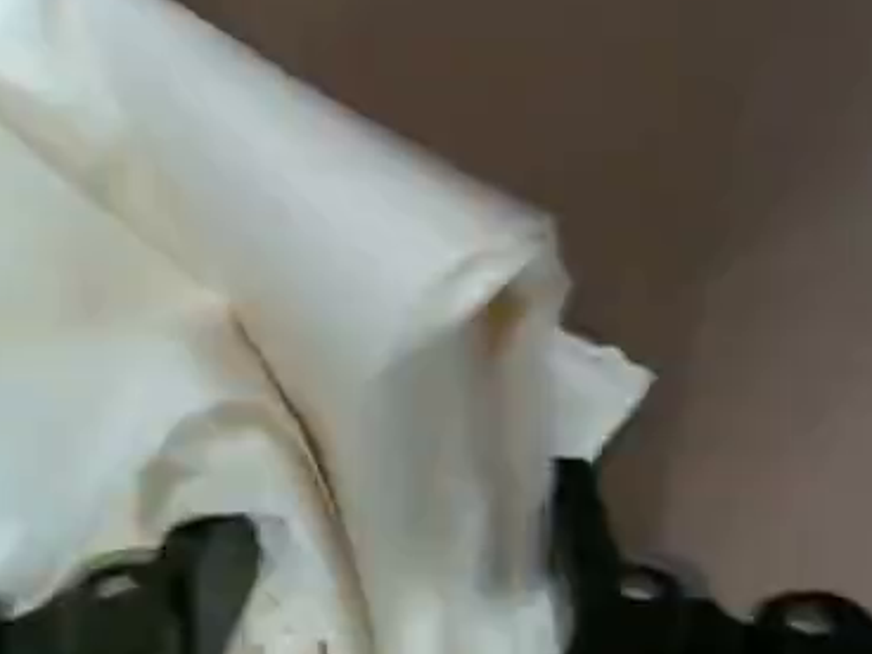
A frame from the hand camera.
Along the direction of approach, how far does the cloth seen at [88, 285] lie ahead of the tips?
8 mm
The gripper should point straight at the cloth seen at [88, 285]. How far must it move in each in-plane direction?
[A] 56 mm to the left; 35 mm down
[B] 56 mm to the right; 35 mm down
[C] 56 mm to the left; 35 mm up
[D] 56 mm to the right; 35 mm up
C
